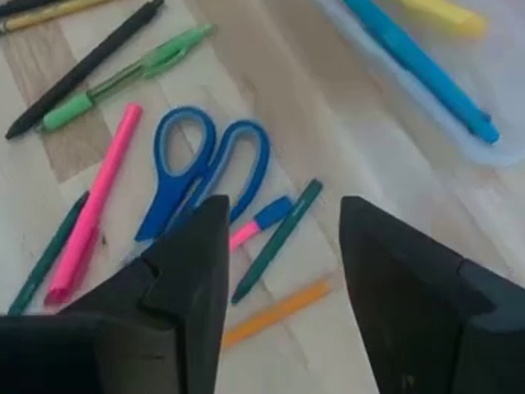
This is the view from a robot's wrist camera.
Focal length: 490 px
Listing the blue pen at column 380, row 26 and the pink pen at column 77, row 250 by position from left to right, someone accidentally reversed the order. Which ended up last, the pink pen at column 77, row 250 or the blue pen at column 380, row 26? Format: JSON Answer: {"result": "the pink pen"}
Which way should the pink pen at column 77, row 250 slide to get closer to the centre of the photo, right or left? Format: JSON Answer: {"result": "right"}
Swiping the blue pen at column 380, row 26 toward the gripper: left or right, from the camera's view? Format: JSON Answer: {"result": "left"}
